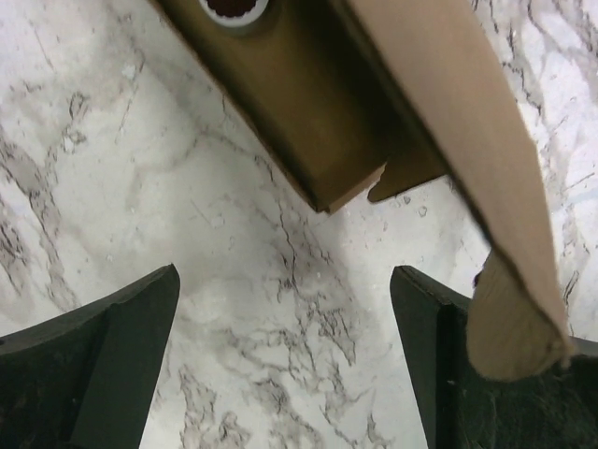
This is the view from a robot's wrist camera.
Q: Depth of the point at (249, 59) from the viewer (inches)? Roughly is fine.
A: 7 in
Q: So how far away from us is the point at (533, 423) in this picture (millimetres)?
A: 64 mm
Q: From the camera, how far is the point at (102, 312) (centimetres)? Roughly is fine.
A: 9 cm
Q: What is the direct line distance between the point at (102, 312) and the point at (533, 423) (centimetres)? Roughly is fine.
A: 10 cm
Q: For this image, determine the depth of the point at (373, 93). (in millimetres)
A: 181 mm
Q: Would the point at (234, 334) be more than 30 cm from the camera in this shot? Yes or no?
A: no
